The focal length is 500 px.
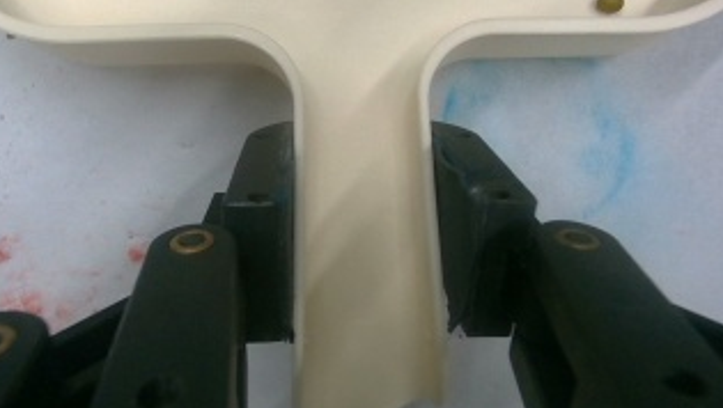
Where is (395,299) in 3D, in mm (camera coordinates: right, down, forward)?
(6, 18, 96)

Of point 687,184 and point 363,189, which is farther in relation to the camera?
point 687,184

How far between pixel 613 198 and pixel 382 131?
0.195 ft

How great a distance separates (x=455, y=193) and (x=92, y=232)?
86 millimetres

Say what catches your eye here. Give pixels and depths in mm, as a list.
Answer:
- cream tray [76, 10]: 104 mm

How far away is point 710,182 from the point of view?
0.122 meters

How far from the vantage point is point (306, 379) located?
9.1 cm

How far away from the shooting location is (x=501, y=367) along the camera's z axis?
116 millimetres

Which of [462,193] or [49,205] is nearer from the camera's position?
[462,193]

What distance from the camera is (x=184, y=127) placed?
0.385 ft

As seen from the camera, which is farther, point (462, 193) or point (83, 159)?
point (83, 159)

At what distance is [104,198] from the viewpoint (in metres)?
0.116

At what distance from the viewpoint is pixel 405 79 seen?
0.106m

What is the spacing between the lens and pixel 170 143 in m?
0.117

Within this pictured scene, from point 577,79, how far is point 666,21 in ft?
0.093

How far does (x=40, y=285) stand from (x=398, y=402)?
87 millimetres

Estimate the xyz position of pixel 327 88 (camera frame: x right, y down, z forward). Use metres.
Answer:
(-0.007, -0.024, 0.105)

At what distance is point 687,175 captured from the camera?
122 mm
